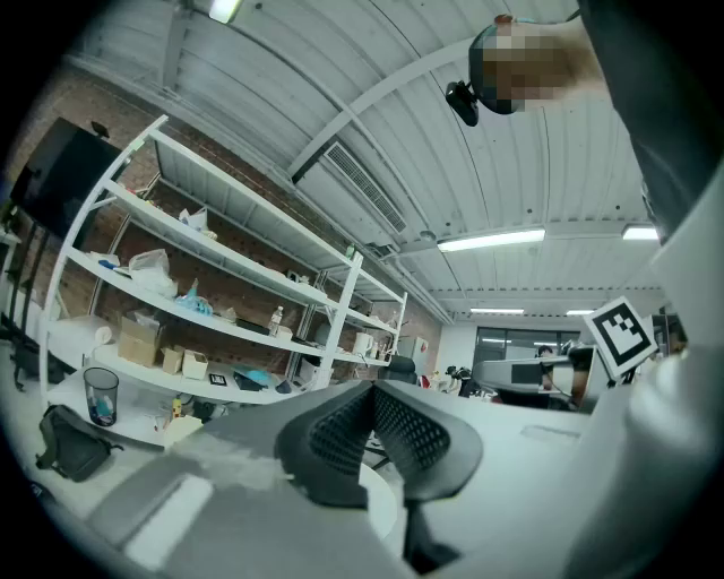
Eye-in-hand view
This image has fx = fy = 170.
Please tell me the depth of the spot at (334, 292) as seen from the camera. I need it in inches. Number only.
85.0
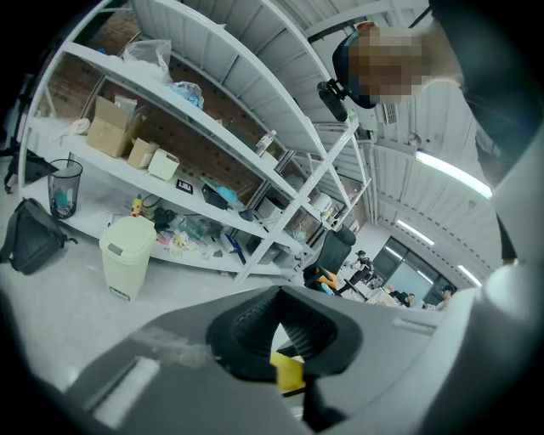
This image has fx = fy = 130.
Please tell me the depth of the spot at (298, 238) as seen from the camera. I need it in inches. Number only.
59.5
